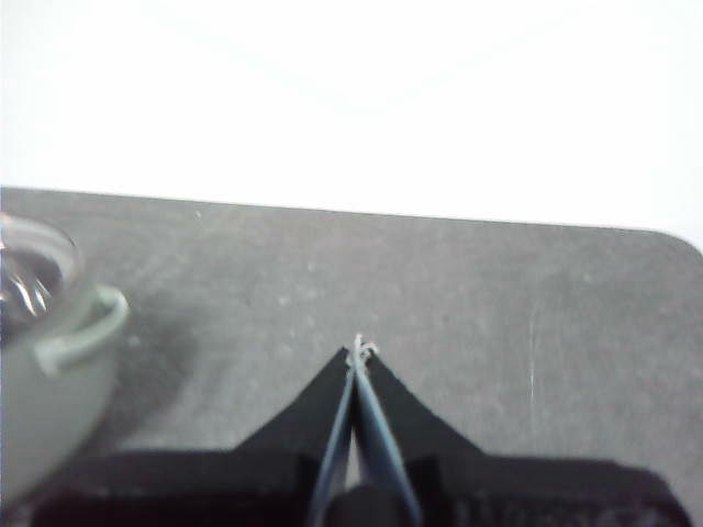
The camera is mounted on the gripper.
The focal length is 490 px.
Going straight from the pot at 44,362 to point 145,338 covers 195 mm.
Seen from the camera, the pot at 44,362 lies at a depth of 311 mm.
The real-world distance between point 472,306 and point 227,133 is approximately 452 mm.
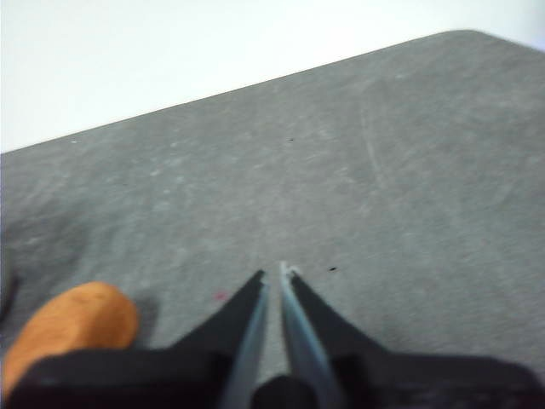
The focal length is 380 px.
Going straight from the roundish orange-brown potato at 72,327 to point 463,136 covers 389 mm.
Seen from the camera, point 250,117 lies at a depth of 596 mm.
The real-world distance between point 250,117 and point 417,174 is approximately 306 mm.
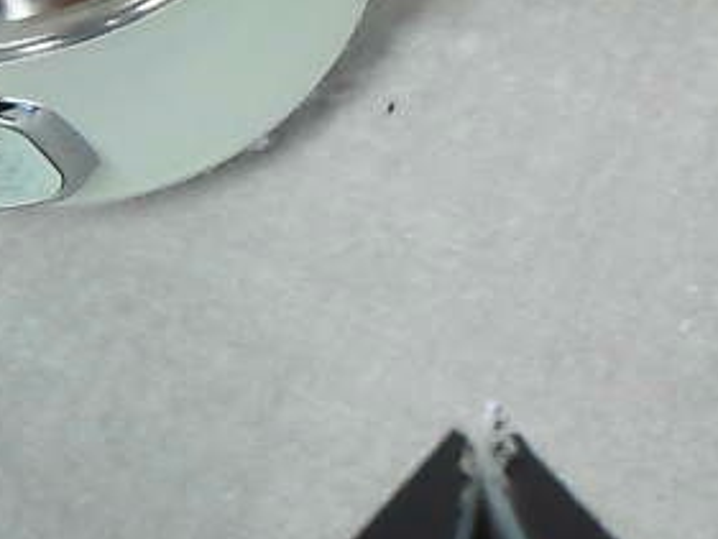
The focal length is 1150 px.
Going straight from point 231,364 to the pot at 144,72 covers 128 mm.
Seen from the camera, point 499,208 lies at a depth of 456 mm.
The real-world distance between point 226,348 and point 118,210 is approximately 71 mm.
